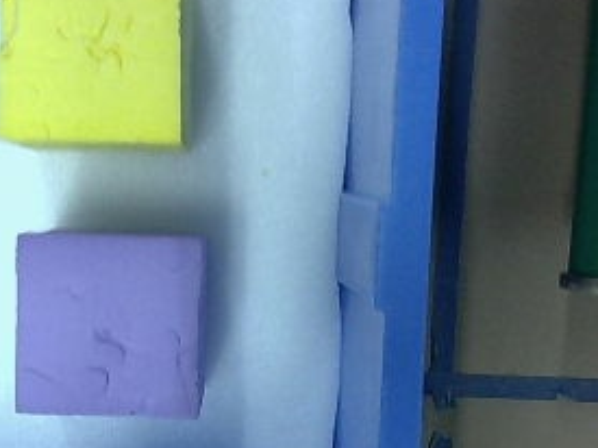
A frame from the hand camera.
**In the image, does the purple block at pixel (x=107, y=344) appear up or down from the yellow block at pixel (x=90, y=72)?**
down

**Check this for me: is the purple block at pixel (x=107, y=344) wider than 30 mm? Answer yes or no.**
Yes

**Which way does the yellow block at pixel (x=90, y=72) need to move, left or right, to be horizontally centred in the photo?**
right

